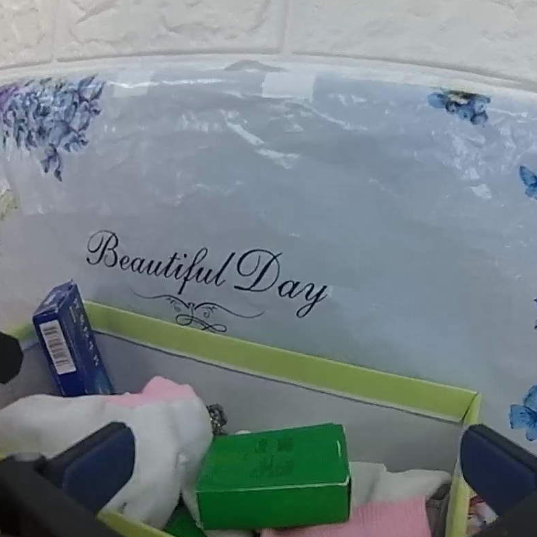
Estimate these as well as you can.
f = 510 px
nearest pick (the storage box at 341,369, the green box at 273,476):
The green box.
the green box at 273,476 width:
0.07 m.
